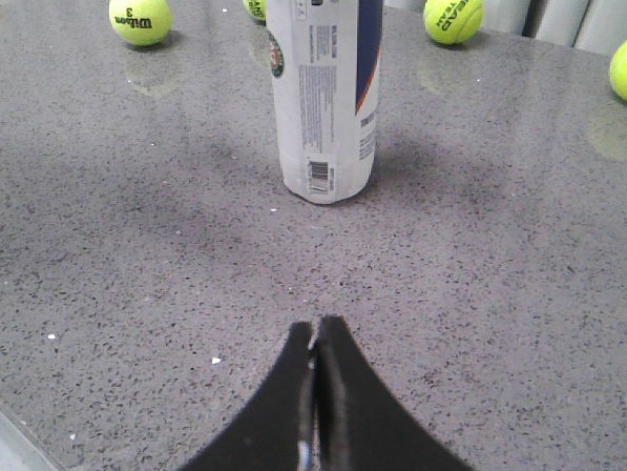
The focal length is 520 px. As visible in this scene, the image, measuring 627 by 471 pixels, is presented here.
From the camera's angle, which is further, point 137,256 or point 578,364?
point 137,256

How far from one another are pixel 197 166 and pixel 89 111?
0.15 meters

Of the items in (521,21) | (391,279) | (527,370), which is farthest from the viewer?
(521,21)

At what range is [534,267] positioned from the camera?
13.63 inches

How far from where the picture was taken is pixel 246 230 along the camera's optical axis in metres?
0.38

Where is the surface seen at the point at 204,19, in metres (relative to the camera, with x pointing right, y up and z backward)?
(-0.141, 0.278, -0.662)

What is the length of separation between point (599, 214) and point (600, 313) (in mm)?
97

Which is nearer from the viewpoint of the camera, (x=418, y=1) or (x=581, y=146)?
(x=581, y=146)

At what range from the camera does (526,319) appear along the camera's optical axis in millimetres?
316

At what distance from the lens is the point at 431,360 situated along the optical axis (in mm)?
296

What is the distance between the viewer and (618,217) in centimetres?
38.1

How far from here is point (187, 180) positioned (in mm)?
419

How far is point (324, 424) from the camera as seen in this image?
9.6 centimetres

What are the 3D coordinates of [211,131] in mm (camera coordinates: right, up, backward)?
(-93, 94, -470)

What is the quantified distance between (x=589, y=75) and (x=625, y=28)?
2.93 inches

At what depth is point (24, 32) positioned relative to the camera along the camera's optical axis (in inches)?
25.03

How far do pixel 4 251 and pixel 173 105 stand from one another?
0.698 ft

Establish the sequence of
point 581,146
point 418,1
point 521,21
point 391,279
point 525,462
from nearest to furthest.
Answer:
point 525,462 → point 391,279 → point 581,146 → point 521,21 → point 418,1

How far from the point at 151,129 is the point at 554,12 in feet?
1.54

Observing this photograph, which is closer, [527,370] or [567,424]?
[567,424]

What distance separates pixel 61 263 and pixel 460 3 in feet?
1.56

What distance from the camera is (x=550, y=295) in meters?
0.33

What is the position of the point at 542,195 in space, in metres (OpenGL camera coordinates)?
(0.177, 0.031, -0.401)
